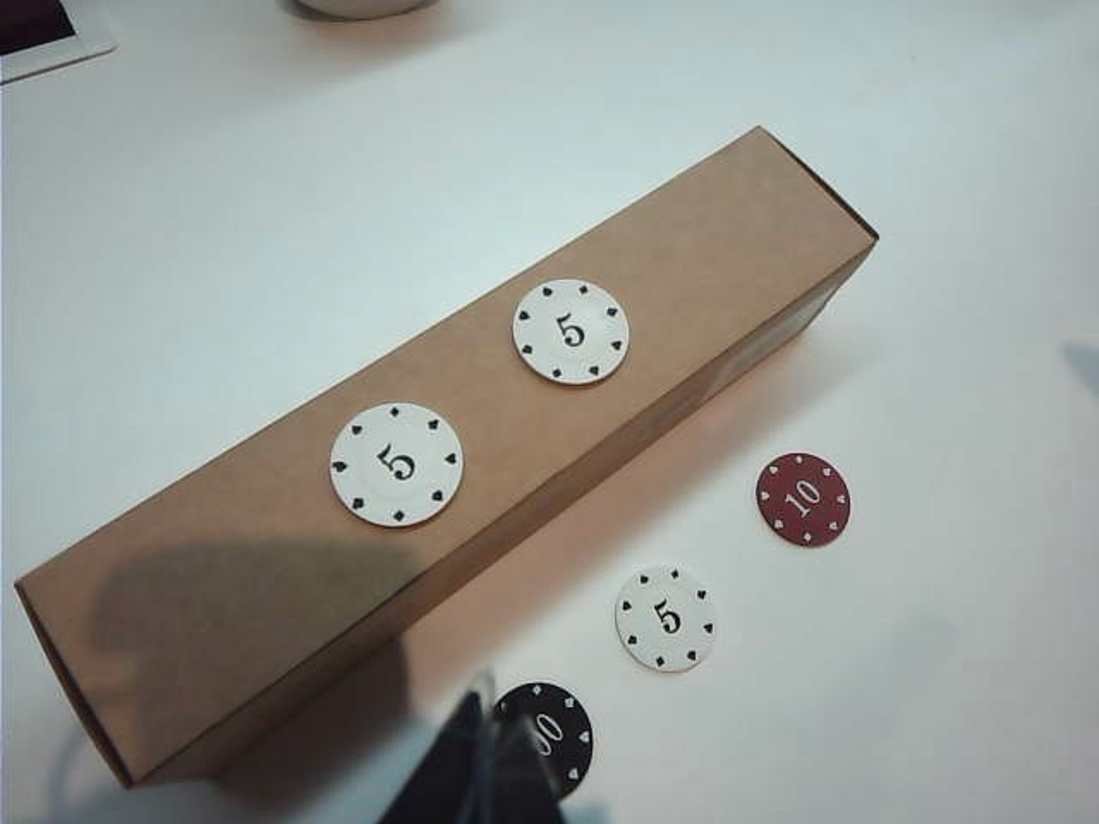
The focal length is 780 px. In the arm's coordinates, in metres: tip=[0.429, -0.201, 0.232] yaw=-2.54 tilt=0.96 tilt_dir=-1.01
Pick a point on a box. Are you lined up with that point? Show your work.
Box: at (215, 605)
Spot straight below the gripper: (491, 766)
Error right in the image ≈ -0.077 m
Error up in the image ≈ 0.037 m
Image right, in the arm's axes = (cos(yaw), sin(yaw)) = (cos(-2.54), sin(-2.54)) = (-0.824, -0.566)
Image up, in the arm's axes = (-sin(yaw), cos(yaw)) = (0.566, -0.824)
Move = error right × image right + error up × image up = -0.077 × (-0.824, -0.566) + 0.037 × (0.566, -0.824) = (0.084, 0.013) m
Goal = tip + move = (0.429, -0.201) + (0.084, 0.013) = (0.513, -0.188) m
Length of the move = √(0.084² + 0.013²) = 0.085 m
Lined up (within 0.02 m)? 0.085 ≥ 0.02, so no
